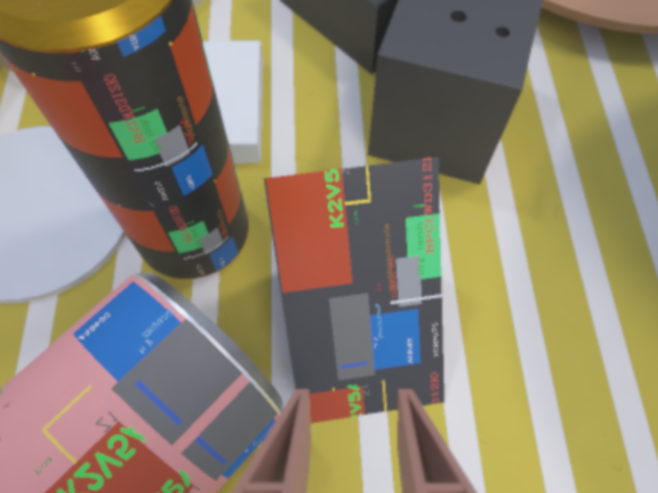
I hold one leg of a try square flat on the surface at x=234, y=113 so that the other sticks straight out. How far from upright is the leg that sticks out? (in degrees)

0

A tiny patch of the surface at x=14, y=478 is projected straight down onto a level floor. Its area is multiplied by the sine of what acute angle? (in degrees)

87

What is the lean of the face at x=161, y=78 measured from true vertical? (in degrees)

0

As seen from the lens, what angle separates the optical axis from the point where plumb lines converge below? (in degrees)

29

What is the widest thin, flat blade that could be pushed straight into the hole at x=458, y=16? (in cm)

0.7

